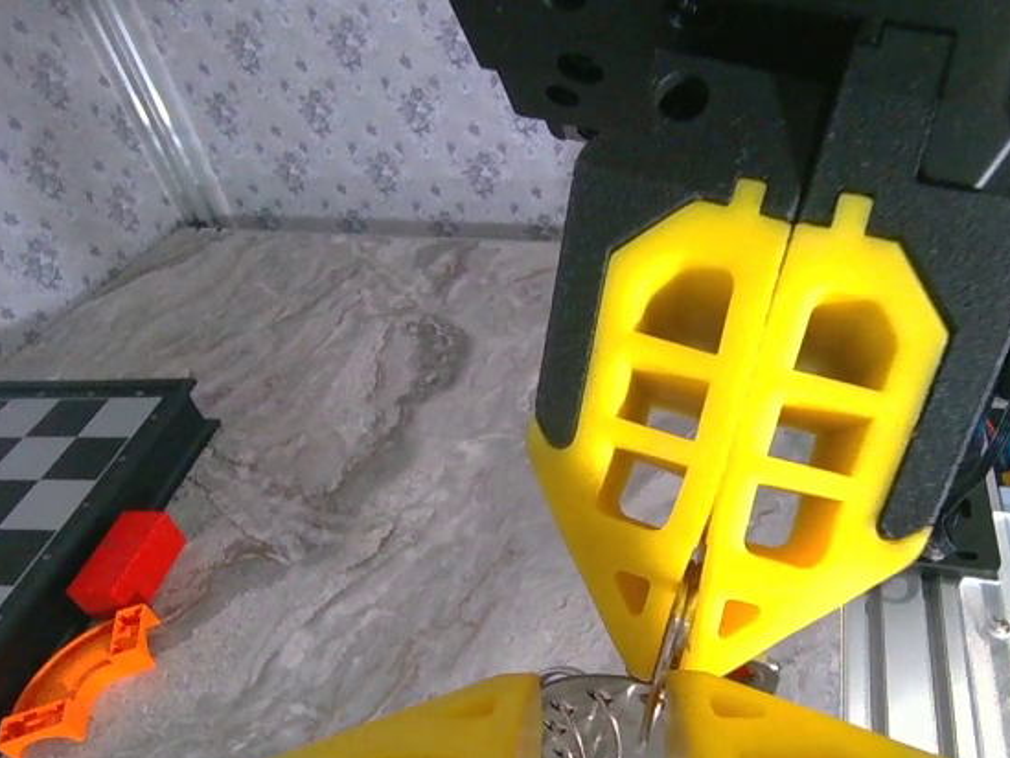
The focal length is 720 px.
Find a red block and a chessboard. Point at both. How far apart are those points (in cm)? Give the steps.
Red block: pixel (126, 571), depth ≈ 40.9 cm
Chessboard: pixel (85, 451), depth ≈ 46.8 cm
Gap across the image ≈ 9.4 cm
Depth gap = 46.8 - 40.9 = 5.9 cm
Straight-line distance = sqrt(gap across the image^2 + depth gap^2) = sqrt(9.4^2 + 5.9^2) = 11.1 cm
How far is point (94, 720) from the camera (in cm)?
37.3
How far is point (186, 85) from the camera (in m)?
0.767
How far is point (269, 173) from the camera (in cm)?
82.0
